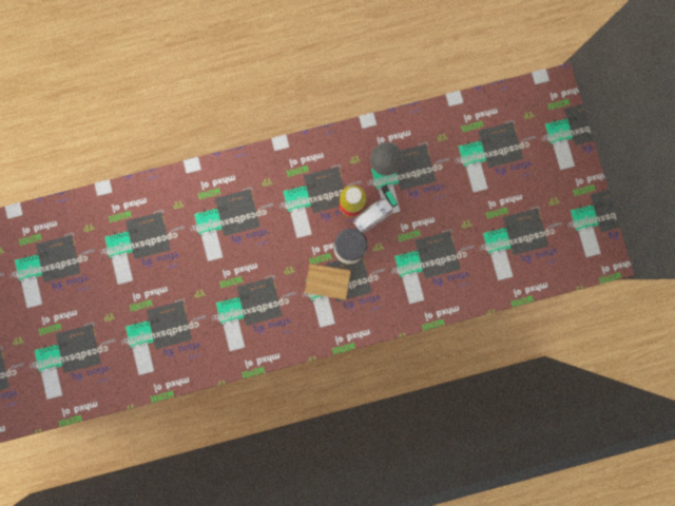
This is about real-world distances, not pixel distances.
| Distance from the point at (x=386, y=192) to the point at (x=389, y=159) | 7.4 cm |
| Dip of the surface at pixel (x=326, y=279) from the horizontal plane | 0 deg |
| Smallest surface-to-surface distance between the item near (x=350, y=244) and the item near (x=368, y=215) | 0.7 cm |
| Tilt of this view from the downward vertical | 4 deg |
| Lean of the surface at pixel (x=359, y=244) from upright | 89 deg |
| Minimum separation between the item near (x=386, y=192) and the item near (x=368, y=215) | 0.8 cm |
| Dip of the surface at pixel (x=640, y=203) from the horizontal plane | 90 deg |
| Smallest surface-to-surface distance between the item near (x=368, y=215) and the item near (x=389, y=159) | 5.4 cm |
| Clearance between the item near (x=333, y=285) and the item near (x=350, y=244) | 1.4 cm |
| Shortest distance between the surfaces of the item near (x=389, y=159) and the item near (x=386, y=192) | 1.8 cm |
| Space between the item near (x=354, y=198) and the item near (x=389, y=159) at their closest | 5.9 cm |
